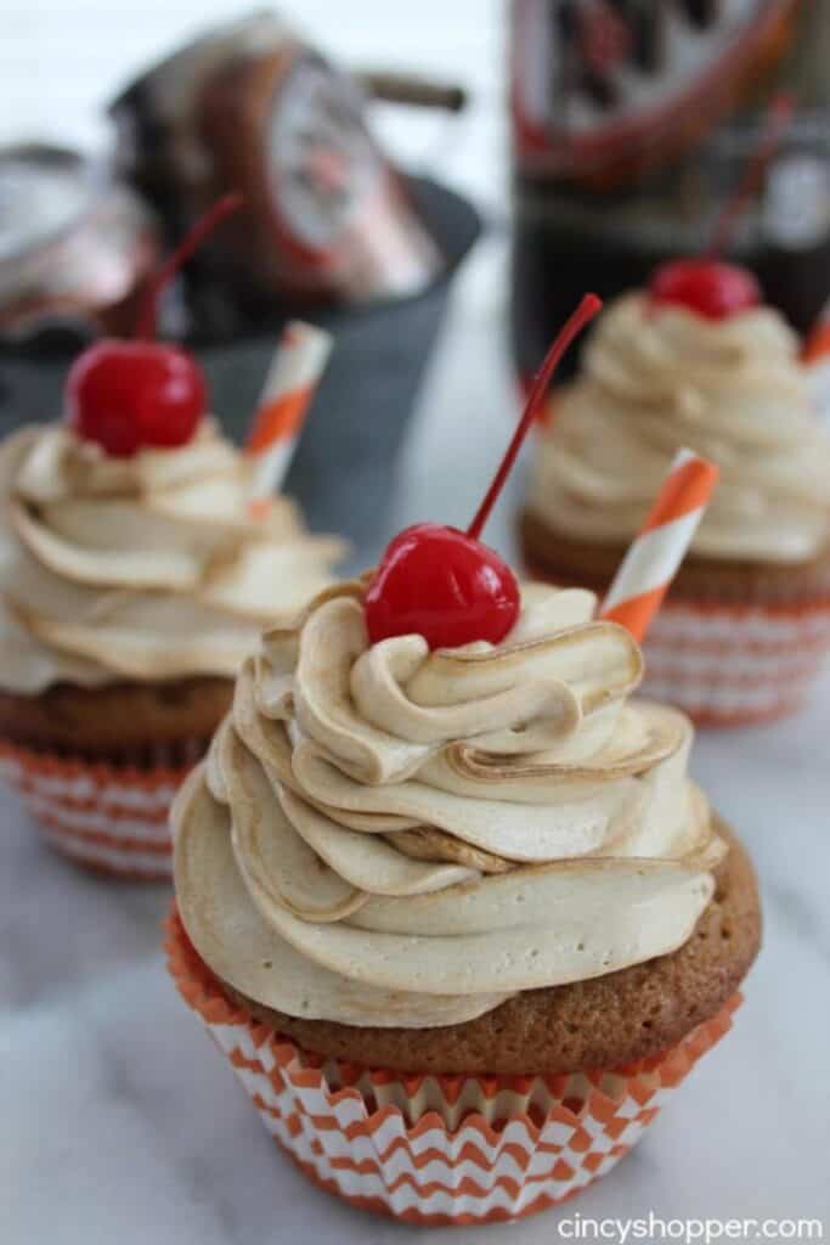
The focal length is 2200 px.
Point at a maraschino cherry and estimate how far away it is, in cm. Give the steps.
Location: (455, 558)
Edge pixels: (417, 632), (593, 297)
Size in pixels = √((593 − 417)² + (632 − 297)²) = 378 px
Physical size ≈ 4.6 cm
Depth = focal length × physical size / size in pixels = 2200 × 4.6 / 378 = 26.8 cm
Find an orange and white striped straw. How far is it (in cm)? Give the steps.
Location: (660, 545)
Edge pixels: (622, 624), (699, 457)
Size in pixels = √((699 − 622)² + (624 − 457)²) = 184 px
Physical size ≈ 2.4 cm
Depth = focal length × physical size / size in pixels = 2200 × 2.4 / 184 = 28.7 cm
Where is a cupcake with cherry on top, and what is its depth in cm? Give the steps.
Location: (455, 884)
Edge pixels: (473, 1221), (572, 317)
Size in pixels = √((572 − 473)² + (1221 − 317)²) = 909 px
Physical size ≈ 11.1 cm
Depth = focal length × physical size / size in pixels = 2200 × 11.1 / 909 = 26.9 cm
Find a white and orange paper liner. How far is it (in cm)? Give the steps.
Location: (435, 1114)
Edge pixels: (242, 1080), (630, 1144)
Size in pixels = √((630 − 242)² + (1144 − 1080)²) = 393 px
Physical size ≈ 4.9 cm
Depth = focal length × physical size / size in pixels = 2200 × 4.9 / 393 = 27.4 cm
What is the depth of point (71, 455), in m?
0.34
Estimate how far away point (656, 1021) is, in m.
0.27
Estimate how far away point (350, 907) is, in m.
0.26
